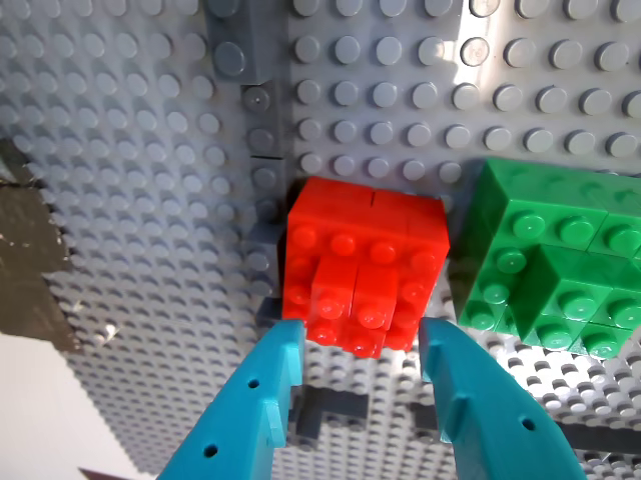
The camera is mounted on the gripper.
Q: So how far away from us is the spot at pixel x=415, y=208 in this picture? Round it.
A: 7cm
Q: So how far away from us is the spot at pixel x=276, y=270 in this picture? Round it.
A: 8cm
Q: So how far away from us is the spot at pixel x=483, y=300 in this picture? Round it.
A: 7cm
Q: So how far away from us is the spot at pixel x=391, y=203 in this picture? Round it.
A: 7cm
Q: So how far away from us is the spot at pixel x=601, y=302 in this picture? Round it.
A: 6cm
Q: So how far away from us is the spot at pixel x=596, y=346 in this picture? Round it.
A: 6cm
